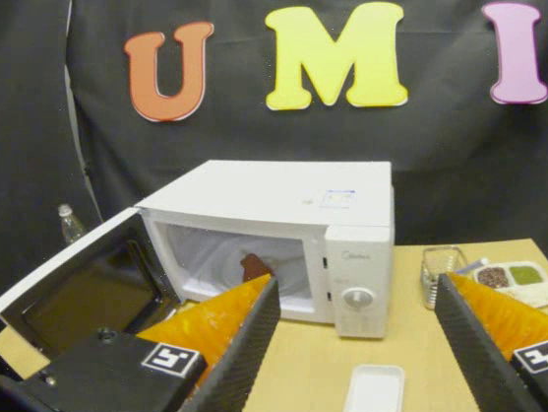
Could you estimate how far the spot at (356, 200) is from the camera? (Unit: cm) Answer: 46.4
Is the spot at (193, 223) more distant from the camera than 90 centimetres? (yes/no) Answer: No
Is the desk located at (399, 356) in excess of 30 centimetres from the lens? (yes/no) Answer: Yes
